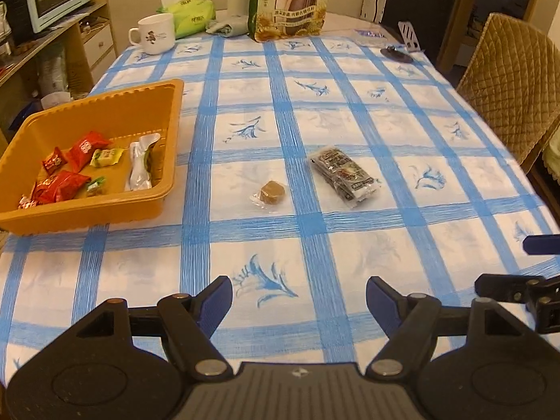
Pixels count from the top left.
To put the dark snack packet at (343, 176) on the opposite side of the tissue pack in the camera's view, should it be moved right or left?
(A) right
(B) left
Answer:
(B) left
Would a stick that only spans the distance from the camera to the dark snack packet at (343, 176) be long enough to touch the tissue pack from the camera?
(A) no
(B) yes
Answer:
(A) no
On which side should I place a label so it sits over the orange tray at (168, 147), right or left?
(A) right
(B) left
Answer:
(B) left
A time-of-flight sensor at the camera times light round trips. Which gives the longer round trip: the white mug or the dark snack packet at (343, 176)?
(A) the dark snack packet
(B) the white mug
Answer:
(B) the white mug
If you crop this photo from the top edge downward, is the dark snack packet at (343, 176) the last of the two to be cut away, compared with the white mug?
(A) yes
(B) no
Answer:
(A) yes
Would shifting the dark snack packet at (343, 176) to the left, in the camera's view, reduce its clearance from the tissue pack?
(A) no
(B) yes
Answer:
(B) yes
